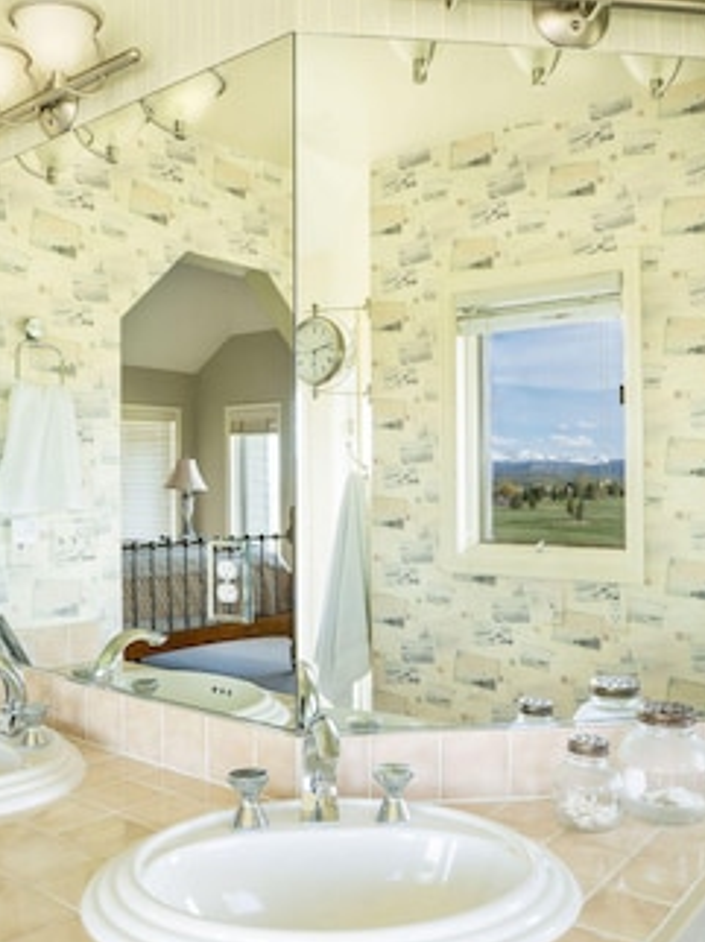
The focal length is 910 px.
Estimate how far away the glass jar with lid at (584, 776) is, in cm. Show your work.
Edges: (587, 731), (587, 832)
True span: about 16.0 cm
Span in the image = 832 - 731 = 101 px
Distance = focal length * true span / span in the image = 910 * 16.0 / 101 = 144.2 cm
